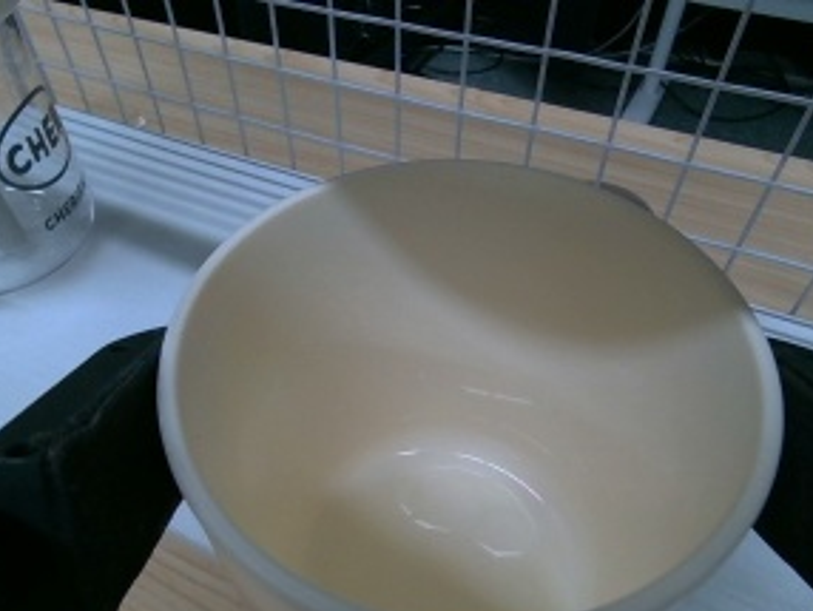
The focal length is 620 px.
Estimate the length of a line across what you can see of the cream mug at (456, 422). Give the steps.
Physical span ≈ 7.4 cm
Edge pixels: (163, 422), (780, 422)
Span in pixels = 780 − 163 = 617 px
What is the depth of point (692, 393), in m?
0.092
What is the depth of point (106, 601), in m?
0.071
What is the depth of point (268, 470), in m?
0.111
